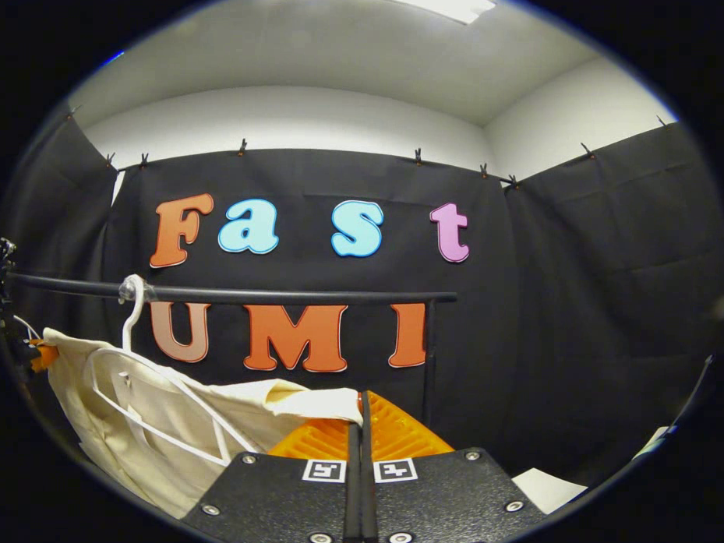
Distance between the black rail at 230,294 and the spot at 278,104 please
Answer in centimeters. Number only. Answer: 152.5
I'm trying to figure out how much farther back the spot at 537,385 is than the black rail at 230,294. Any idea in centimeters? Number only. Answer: 60.6
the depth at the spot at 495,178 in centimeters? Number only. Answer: 119.5
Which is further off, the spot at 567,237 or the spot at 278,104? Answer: spot at 278,104
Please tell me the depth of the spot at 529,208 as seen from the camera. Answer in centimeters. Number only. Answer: 109.5
